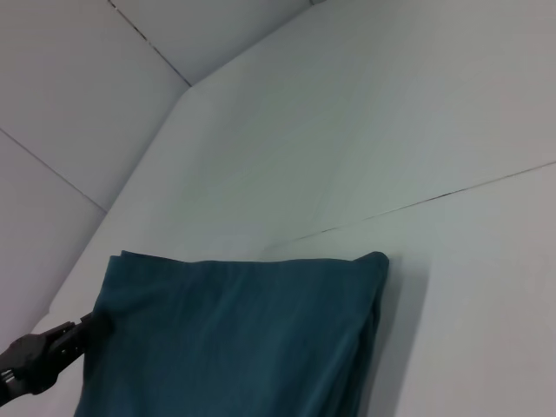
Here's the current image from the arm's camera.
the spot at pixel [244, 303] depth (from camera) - 0.489 meters.
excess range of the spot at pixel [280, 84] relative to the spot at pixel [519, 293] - 0.512 meters.
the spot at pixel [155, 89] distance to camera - 1.173 meters.
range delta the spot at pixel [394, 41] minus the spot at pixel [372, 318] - 0.281 meters.
